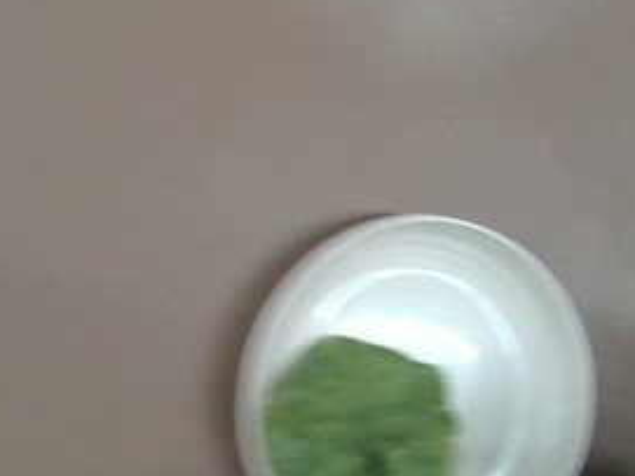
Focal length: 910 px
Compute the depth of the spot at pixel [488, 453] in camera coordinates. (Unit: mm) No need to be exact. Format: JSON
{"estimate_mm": 520}
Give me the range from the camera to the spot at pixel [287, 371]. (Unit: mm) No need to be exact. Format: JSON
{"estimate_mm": 480}
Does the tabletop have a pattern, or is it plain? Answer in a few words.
Plain, with no clear pattern
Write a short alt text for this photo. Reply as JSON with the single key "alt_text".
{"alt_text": "A blurry view of a green item in a shiny white dish on a grayish-brown surface"}
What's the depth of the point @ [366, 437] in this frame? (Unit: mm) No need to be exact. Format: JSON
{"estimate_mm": 488}
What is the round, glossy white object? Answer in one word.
Dish
